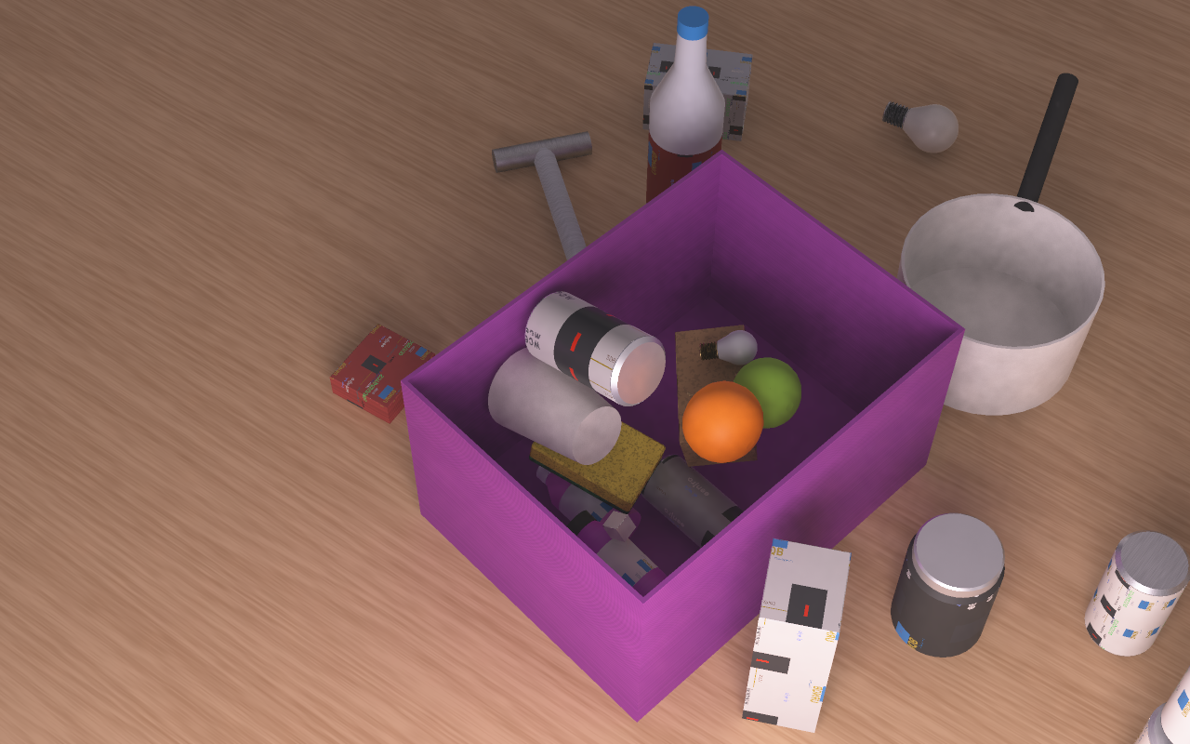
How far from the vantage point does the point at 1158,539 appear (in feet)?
4.920

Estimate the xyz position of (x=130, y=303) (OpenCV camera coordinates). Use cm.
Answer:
(-49.2, -7.2, 180.9)

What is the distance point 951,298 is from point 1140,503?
0.968 ft

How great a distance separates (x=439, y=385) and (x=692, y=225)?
1.069 feet

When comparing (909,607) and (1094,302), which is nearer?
(909,607)

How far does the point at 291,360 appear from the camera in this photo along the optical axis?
176.5cm

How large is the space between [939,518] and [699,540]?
8.96 inches

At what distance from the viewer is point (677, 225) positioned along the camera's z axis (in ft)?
5.454

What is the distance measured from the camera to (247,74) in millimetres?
2013

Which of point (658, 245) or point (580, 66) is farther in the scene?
point (580, 66)

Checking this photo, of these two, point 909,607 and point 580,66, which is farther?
point 580,66

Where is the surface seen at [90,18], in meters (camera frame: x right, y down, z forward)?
(-0.611, -0.429, 2.070)

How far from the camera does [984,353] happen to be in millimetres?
1646

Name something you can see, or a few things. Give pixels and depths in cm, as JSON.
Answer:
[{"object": "can", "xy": [1137, 592], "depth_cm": 147.8}]

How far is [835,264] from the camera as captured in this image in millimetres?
1601

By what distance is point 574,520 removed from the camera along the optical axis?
1568 millimetres

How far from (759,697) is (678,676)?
8.1 centimetres

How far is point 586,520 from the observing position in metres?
1.568
